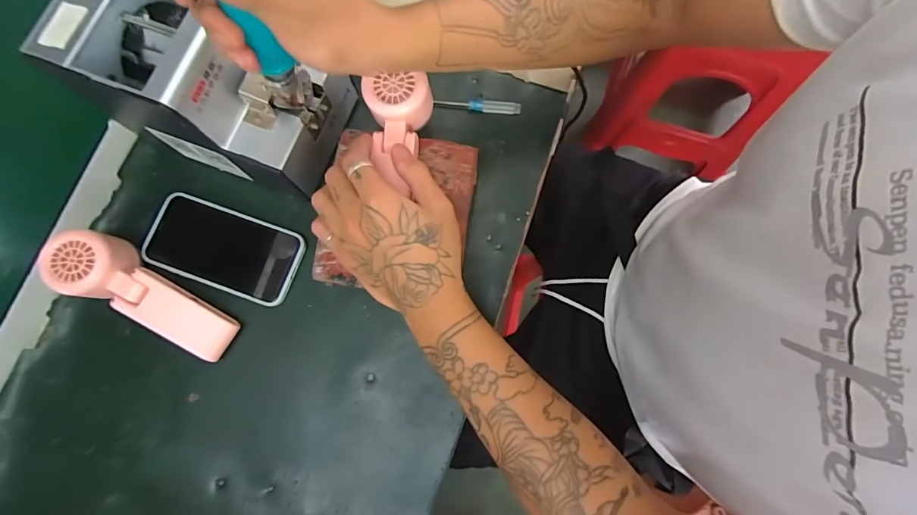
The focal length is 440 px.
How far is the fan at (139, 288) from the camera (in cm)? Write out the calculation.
Opposite edges: (44, 243), (237, 333)
True size ≈ 19.4 cm
Size in pixels = √((237 − 44)² + (333 − 243)²) = 213 px
Distance from the camera = focal length × true size / size in pixels = 440 × 19.4 / 213 = 40.1 cm
